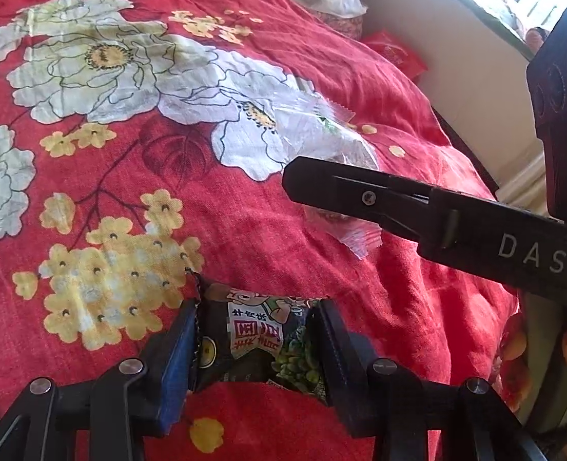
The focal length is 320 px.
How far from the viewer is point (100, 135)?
0.160m

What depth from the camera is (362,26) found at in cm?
138.9

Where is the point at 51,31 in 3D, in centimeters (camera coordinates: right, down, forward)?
(-22.1, -19.4, 19.8)

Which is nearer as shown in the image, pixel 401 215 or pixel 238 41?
pixel 401 215

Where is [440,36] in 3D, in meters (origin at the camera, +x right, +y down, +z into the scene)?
(0.762, -0.903, 1.159)

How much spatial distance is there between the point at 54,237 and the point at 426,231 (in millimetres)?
159

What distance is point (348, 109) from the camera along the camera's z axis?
0.932 ft

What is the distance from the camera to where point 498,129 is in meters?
1.145

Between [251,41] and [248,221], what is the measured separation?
0.223m

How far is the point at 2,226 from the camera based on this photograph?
11.8 cm

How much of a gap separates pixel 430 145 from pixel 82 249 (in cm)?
32.5

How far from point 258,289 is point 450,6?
5.243ft

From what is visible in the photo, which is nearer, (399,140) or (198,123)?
(198,123)

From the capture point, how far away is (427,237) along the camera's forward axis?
0.080m

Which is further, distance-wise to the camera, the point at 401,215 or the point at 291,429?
the point at 291,429

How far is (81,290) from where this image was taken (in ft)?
0.401

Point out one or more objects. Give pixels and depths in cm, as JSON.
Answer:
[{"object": "dark green pea snack packet", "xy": [263, 348], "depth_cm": 10.5}, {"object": "red flowered bedspread", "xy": [114, 181], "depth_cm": 15.1}]

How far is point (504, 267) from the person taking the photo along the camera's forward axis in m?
0.066
